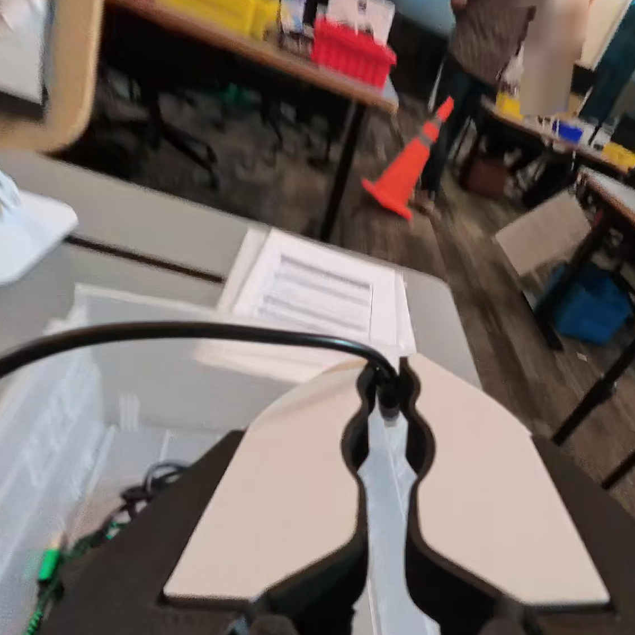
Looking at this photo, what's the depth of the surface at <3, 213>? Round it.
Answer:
20 inches.
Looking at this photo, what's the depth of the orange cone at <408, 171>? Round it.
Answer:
117 inches.
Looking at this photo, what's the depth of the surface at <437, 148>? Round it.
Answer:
130 inches.
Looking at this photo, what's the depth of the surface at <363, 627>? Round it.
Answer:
10 inches.
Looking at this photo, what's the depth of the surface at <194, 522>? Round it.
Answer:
3 inches.
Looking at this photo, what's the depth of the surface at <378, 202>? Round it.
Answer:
125 inches.
